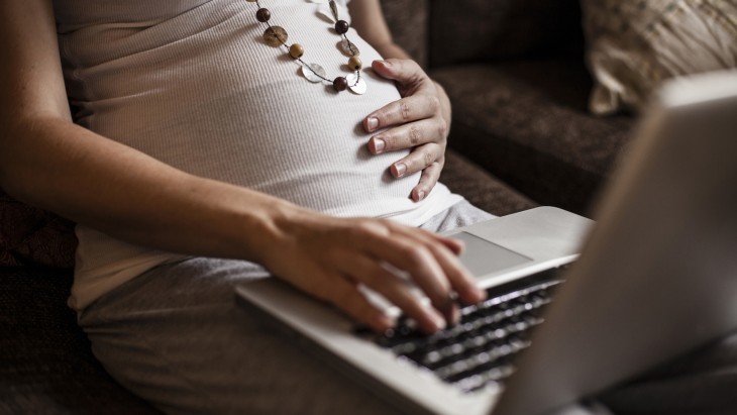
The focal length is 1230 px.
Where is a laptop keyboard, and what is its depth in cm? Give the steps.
Location: (478, 334)
Edge pixels: (415, 362), (560, 282)
Size in pixels = sqrt((560 - 415)^2 + (362 - 282)^2) = 166 px
Real size ≈ 11.9 cm
Depth = focal length * real size / size in pixels = 1230 * 11.9 / 166 = 88.2 cm
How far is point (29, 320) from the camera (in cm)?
111.7
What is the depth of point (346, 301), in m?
0.869
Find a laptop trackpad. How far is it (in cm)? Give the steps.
Location: (487, 255)
Edge pixels: (452, 236), (530, 261)
Size in pixels = sqrt((530 - 452)^2 + (261 - 236)^2) = 82 px
Real size ≈ 6.6 cm
Depth = focal length * real size / size in pixels = 1230 * 6.6 / 82 = 99.0 cm
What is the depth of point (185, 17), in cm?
111.7
